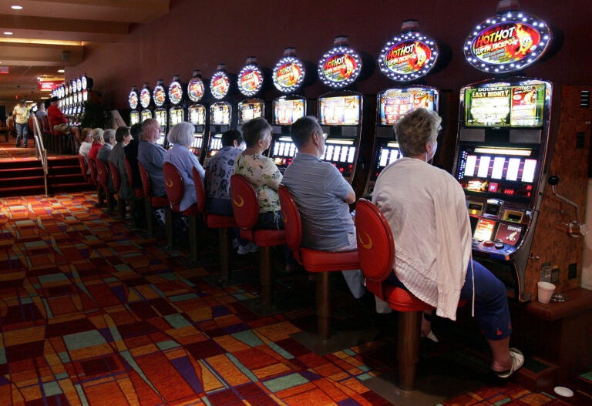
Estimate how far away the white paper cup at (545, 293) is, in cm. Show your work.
Edges: (546, 281), (546, 303)
True size ≈ 11.5 cm
Size in pixels = 303 - 281 = 22 px
Focal length ≈ 530 px
Distance = focal length * true size / size in pixels = 530 * 11.5 / 22 = 277.0 cm
